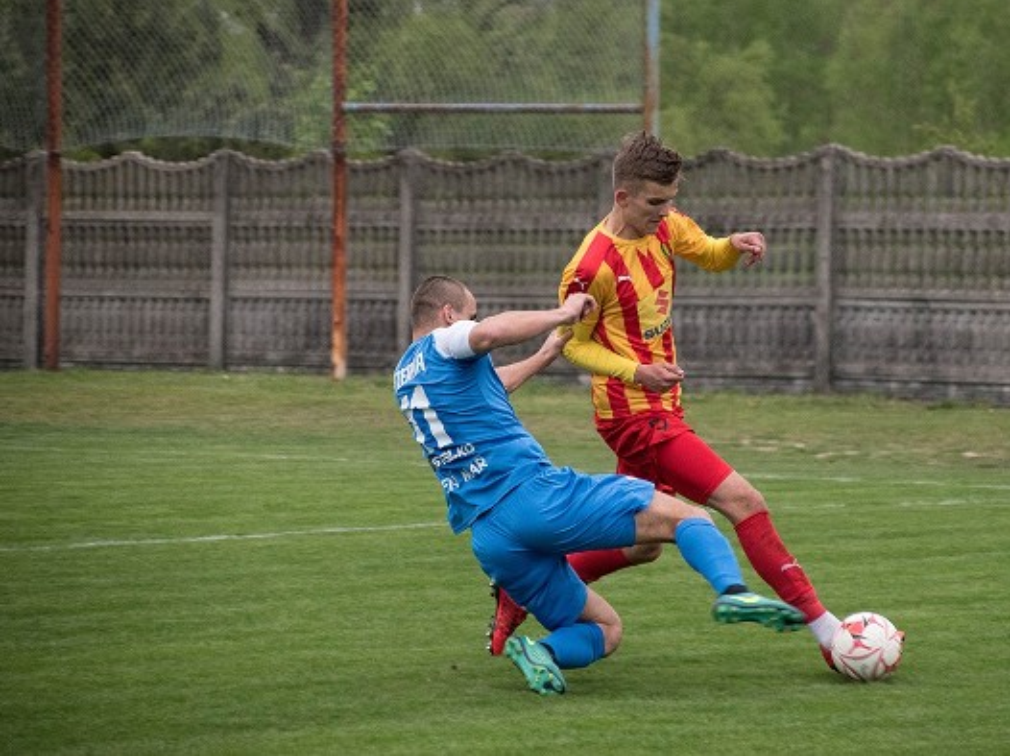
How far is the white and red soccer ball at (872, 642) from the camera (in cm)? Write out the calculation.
Opposite edges: (830, 647), (903, 647)
Physical span ≈ 27.1 cm
Span in the image = 903 − 830 = 73 px
Focal length ≈ 4430 px
Distance from the camera = focal length × physical span ÷ span in the image = 4430 × 27.1 ÷ 73 = 1644.6 cm
